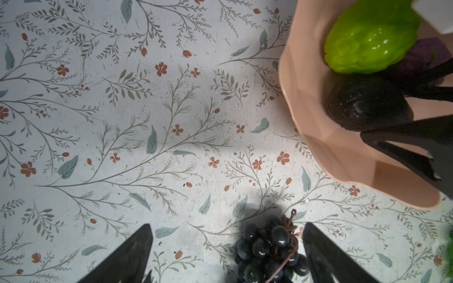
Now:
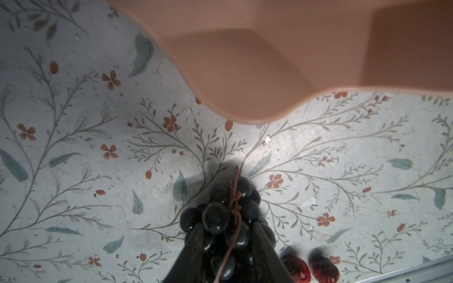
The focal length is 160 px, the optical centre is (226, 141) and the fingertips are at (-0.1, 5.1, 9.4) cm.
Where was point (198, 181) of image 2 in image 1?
[254, 208]
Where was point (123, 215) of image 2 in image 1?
[190, 209]
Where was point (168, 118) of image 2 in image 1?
[257, 161]
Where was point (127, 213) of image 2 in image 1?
[194, 209]
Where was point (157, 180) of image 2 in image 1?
[229, 195]
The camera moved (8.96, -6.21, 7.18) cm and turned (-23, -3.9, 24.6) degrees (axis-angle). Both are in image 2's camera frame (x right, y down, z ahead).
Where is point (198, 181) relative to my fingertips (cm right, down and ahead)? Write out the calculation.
Match in image 1: (254, 208)
Lens distortion: small
With the camera's turn undone = (254, 208) rotated by (23, 3.9, -24.6) degrees = (274, 124)
Parallax in x = 274 − 198 = 76 px
Pixels from centre = 274 − 226 = 48 px
Depth = (focal length × move right − pixels from centre × move ahead) / parallax = (160 × 8.96 − 48 × 7.18) / 76 = (1433.6 − 344.64) / 76 = 1088.96 / 76 = 14.3 cm
Right of the camera ≈ -2.5 cm
Down from the camera ≈ 3.3 cm
From the fingertips = (right, down, depth) − fingertips = (-2.5, 3.3, 14.3) − (-0.1, 5.1, 9.4) = (-2.4, -1.8, 4.9) cm
Between the fingers? no
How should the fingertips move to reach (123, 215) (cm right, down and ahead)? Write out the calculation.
Match in image 1: (190, 209)
Lens distortion: small
With the camera's turn undone = (190, 209) rotated by (23, 3.9, -24.6) degrees = (219, 148)
Parallax in x = 219 − 123 = 96 px
Pixels from centre = 219 − 226 = -7 px
Depth = (focal length × move right − pixels from centre × move ahead) / parallax = (160 × 8.96 − (-7) × 7.18) / 96 = (1433.6 − (-50.26)) / 96 = 1483.86 / 96 = 15.5 cm
Right of the camera ≈ -10.1 cm
Down from the camera ≈ 6.7 cm
From the fingertips = (right, down, depth) − fingertips = (-10.1, 6.7, 15.5) − (-0.1, 5.1, 9.4) = (-10.0, 1.6, 6.1) cm
Between the fingers? no
